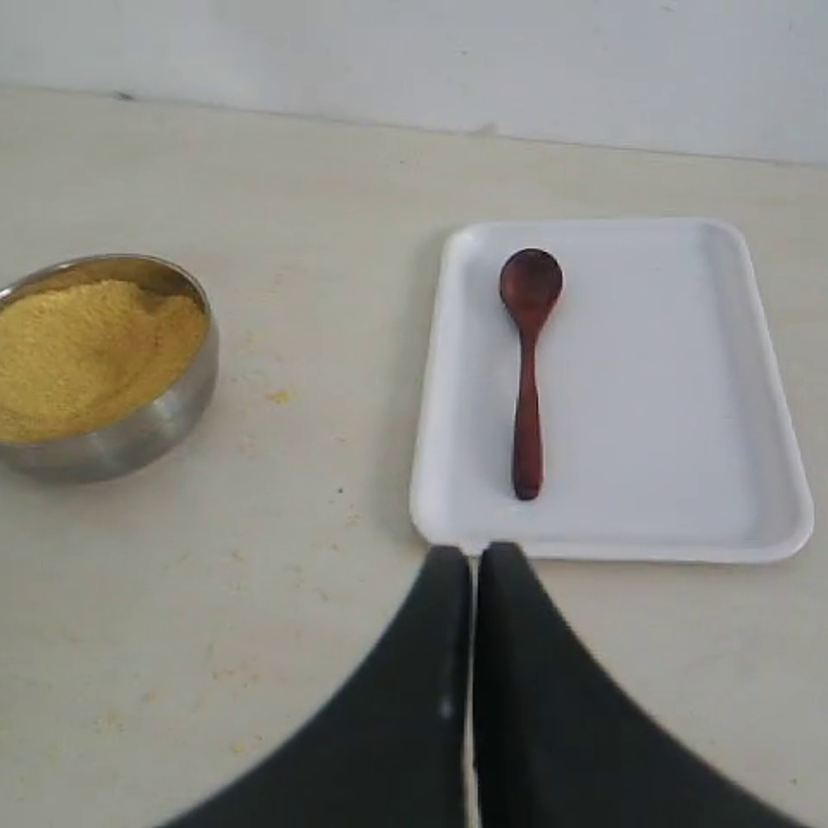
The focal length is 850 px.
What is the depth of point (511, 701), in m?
0.08
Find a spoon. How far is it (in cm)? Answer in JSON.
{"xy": [530, 283], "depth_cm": 52.8}
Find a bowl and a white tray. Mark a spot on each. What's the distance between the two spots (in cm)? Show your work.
Bowl: pixel (109, 452), depth ~ 41.7 cm
White tray: pixel (673, 457), depth ~ 45.0 cm
Gap in the image plane ~ 28.3 cm
Depth gap = 45.0 - 41.7 = 3.3 cm
Distance = sqrt(gap in the image plane**2 + depth gap**2) = sqrt(28.3**2 + 3.3**2) = 28.5 cm
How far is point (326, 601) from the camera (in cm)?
40.5
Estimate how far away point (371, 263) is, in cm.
57.6
